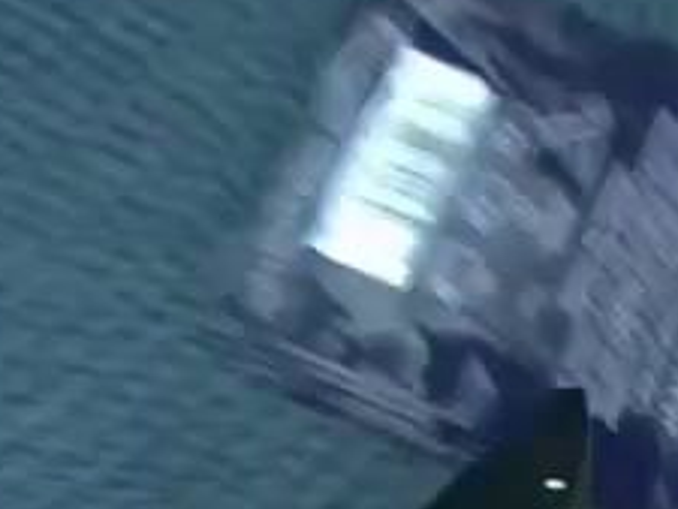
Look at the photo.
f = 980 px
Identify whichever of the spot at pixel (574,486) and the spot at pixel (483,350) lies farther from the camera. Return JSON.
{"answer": "spot at pixel (483,350)"}
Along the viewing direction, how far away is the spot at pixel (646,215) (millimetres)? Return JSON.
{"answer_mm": 131}
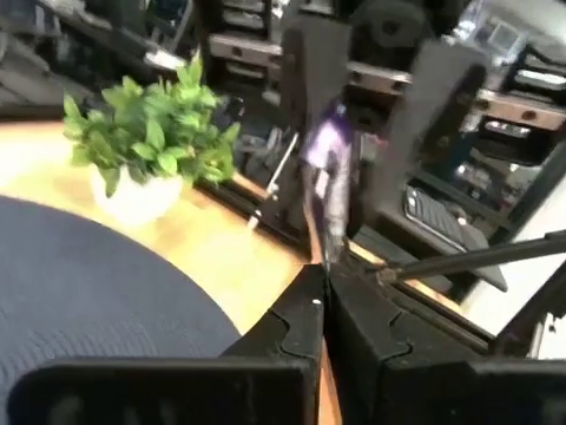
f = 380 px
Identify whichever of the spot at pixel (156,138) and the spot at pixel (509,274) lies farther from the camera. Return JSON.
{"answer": "spot at pixel (509,274)"}
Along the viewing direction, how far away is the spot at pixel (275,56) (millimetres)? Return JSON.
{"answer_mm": 189}
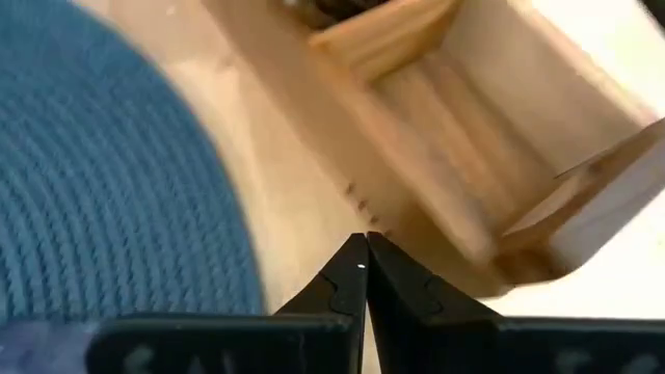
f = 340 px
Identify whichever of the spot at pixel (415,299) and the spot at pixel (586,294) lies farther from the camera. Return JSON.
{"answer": "spot at pixel (586,294)"}
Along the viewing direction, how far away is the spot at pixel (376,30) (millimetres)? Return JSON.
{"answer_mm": 104}
